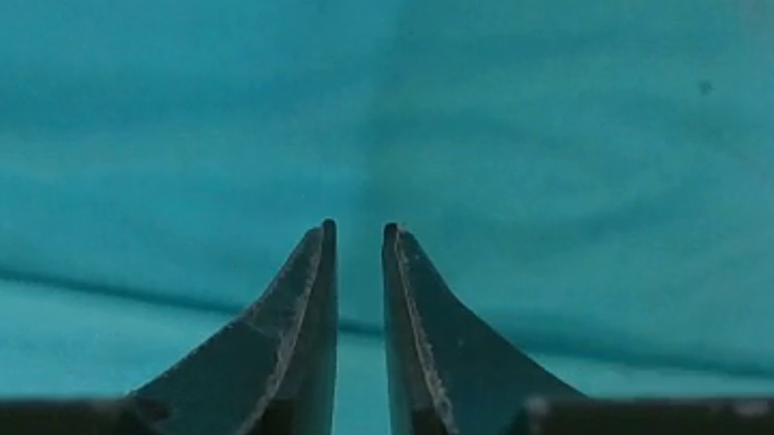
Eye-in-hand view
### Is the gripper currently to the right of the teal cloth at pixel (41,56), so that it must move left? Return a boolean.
true

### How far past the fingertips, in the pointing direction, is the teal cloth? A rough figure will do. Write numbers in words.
four centimetres

